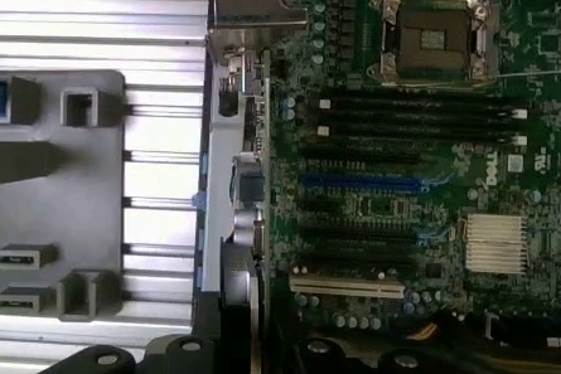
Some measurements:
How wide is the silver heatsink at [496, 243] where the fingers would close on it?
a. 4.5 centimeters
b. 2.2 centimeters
a. 4.5 centimeters
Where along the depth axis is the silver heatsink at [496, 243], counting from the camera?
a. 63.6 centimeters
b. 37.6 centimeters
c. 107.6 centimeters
b. 37.6 centimeters
